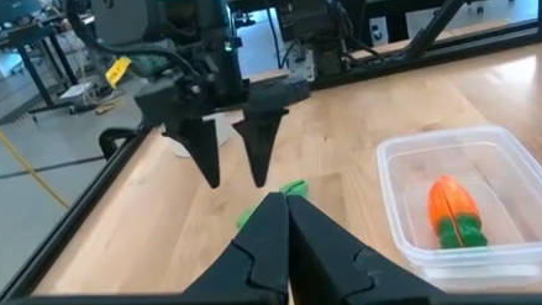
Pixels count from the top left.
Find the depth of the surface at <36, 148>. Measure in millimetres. approximately 3649 millimetres
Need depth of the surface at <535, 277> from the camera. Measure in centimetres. approximately 29.0 centimetres
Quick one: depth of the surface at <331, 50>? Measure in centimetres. approximately 71.7 centimetres
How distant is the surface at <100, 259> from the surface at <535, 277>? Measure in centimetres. approximately 42.0 centimetres
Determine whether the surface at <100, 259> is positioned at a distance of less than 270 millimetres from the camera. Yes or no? no
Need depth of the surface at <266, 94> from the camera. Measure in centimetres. approximately 33.4 centimetres
